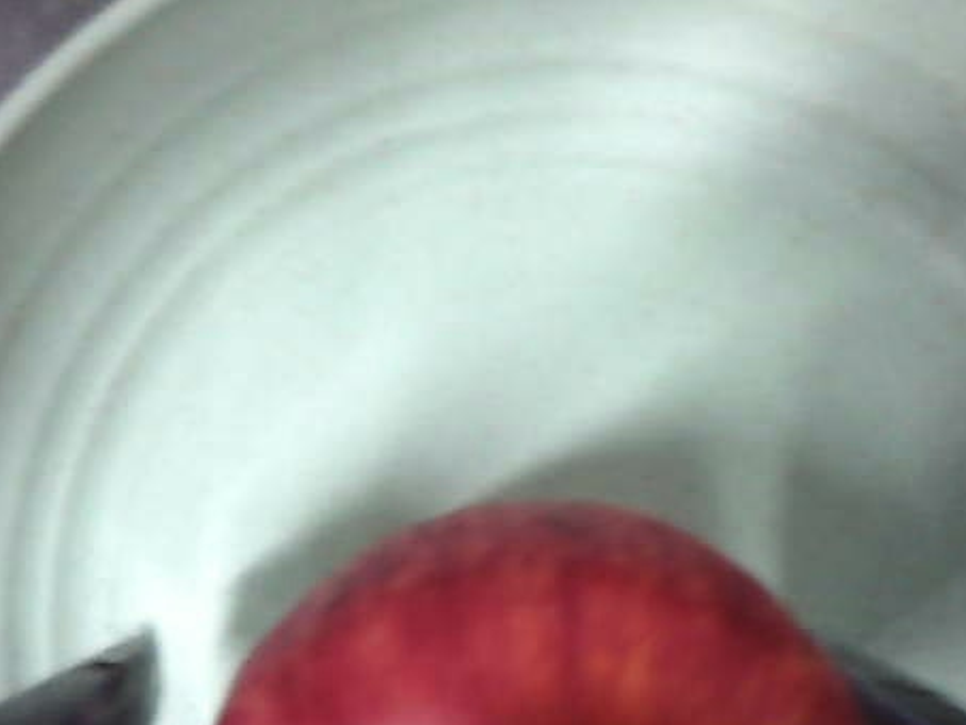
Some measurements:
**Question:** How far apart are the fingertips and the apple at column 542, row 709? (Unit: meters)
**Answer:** 0.064 meters

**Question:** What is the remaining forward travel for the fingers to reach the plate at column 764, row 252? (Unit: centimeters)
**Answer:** 1.1 centimeters

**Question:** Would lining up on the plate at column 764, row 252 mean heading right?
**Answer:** Yes

